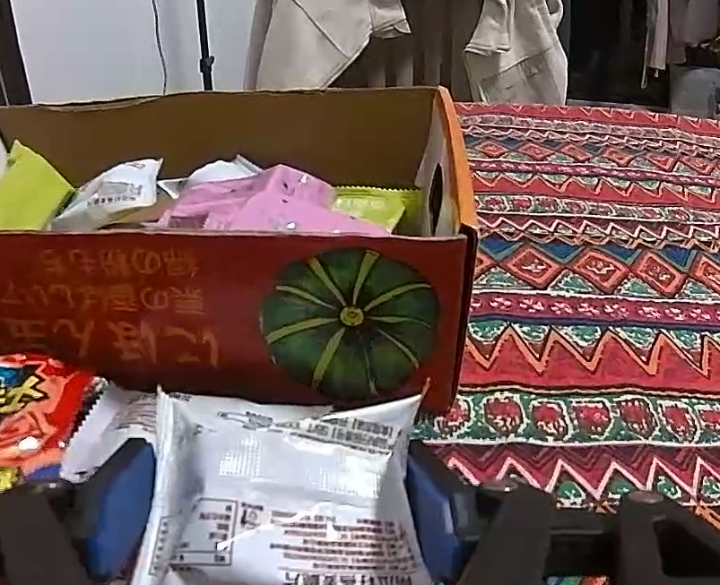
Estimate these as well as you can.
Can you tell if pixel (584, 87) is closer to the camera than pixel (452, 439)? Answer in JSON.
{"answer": false}
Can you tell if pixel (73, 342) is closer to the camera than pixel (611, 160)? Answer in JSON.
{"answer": true}
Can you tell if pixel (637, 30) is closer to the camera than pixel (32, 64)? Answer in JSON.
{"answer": false}
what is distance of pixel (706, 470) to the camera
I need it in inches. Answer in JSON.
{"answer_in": 8.0}
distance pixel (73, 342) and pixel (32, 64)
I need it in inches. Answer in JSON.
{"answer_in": 47.9}
